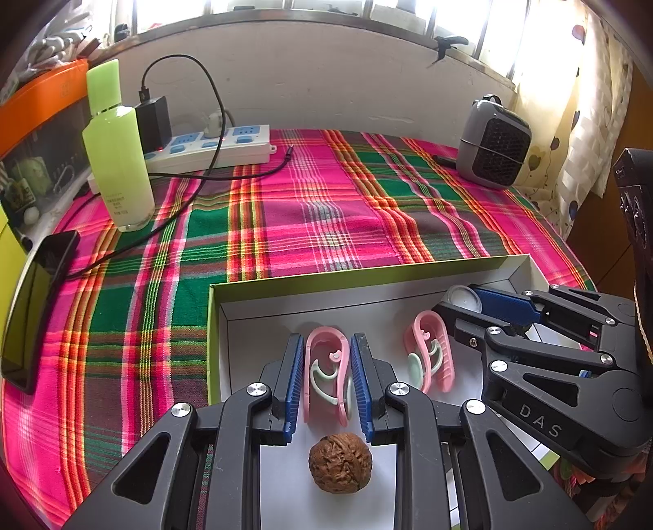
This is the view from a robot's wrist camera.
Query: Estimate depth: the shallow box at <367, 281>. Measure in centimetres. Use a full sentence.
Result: The range from the camera to the shallow box at <367, 281> is 13.8 cm.
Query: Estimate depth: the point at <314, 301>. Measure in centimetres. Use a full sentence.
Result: The range from the camera to the point at <314, 301> is 14.1 cm.
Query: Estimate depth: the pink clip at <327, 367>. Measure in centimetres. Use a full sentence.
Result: The range from the camera to the pink clip at <327, 367> is 11.7 cm.
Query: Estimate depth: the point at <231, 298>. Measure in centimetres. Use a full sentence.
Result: The range from the camera to the point at <231, 298> is 12.2 cm.
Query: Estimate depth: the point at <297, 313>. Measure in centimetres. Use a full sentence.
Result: The range from the camera to the point at <297, 313> is 14.7 cm.
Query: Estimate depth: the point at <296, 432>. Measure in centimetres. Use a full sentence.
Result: The range from the camera to the point at <296, 432> is 10.6 cm.
